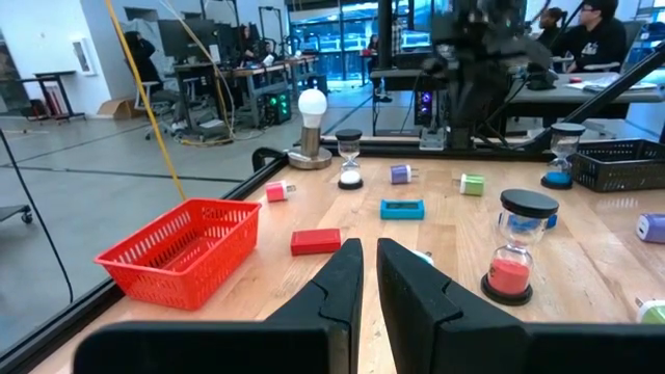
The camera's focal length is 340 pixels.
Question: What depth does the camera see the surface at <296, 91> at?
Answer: 444 cm

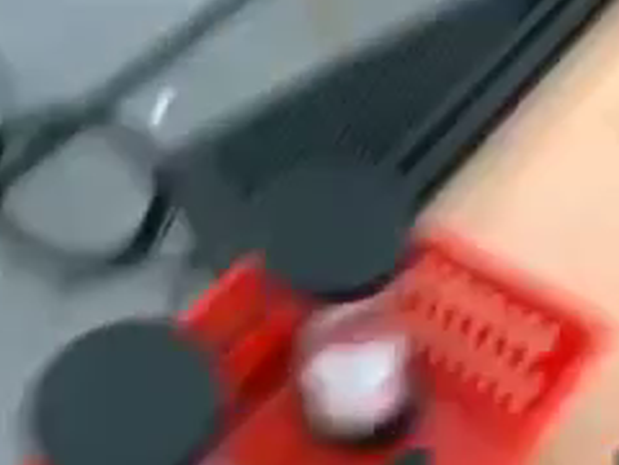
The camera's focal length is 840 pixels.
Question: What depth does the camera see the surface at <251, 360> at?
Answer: 28 cm

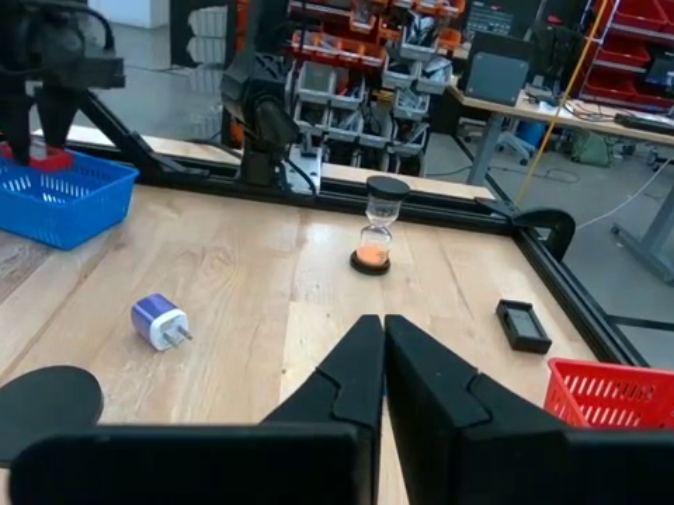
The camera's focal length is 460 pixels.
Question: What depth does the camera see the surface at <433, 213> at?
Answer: 64 cm

